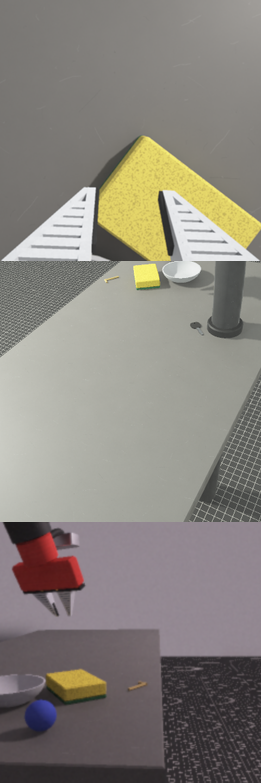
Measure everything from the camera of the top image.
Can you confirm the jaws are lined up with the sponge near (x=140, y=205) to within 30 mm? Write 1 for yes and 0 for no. 0
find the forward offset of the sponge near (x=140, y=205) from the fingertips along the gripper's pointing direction 8.1 cm ahead.
